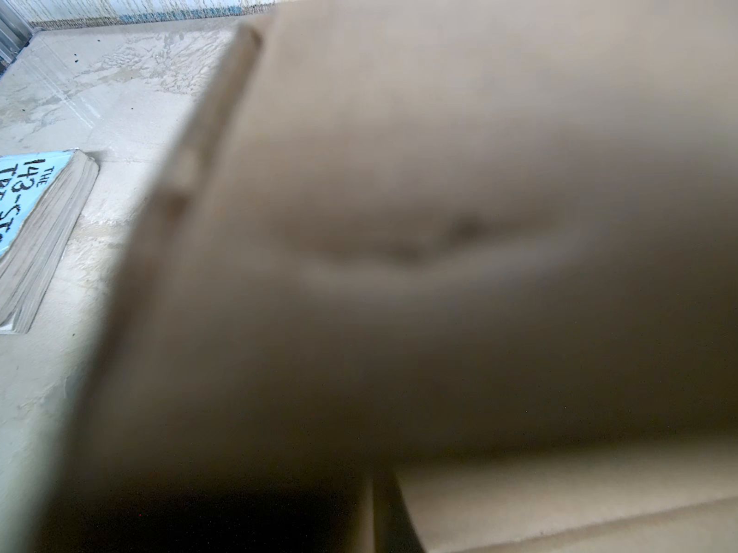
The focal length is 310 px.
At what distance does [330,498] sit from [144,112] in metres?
0.331

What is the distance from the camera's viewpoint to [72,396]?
173 mm

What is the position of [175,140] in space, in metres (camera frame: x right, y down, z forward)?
(-0.161, -0.106, 0.247)

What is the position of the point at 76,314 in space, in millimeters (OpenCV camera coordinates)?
(-189, 23, 192)

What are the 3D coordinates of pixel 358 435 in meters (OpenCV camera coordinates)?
(-0.006, 0.074, 0.156)

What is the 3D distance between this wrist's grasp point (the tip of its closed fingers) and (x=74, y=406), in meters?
0.180

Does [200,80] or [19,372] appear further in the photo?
[200,80]

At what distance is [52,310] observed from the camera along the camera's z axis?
0.639 ft

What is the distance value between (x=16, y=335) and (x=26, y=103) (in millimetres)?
246

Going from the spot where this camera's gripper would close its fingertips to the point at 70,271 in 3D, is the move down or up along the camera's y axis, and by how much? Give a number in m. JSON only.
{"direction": "up", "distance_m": 0.051}

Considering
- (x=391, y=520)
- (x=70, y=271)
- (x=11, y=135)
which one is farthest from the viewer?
(x=11, y=135)

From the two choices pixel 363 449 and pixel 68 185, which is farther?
pixel 68 185

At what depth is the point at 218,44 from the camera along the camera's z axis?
11.60 inches

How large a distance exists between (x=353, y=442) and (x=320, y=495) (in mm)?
84

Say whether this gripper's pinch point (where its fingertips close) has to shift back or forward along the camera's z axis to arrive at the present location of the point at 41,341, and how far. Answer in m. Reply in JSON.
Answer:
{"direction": "forward", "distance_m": 0.092}

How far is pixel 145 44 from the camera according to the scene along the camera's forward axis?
1.009 ft

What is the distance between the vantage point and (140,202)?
0.735 feet

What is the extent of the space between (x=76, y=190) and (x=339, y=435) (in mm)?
255

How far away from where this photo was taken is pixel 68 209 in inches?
8.51

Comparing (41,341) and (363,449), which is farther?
(41,341)

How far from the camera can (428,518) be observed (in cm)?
14.2

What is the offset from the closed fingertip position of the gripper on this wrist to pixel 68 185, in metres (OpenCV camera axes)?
(-0.216, -0.111, 0.120)

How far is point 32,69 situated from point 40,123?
9.8 cm

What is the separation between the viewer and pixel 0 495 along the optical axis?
0.510ft

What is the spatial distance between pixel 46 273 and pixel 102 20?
324mm

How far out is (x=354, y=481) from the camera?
0.484 ft

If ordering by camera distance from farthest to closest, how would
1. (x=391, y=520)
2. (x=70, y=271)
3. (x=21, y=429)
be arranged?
(x=70, y=271) → (x=21, y=429) → (x=391, y=520)
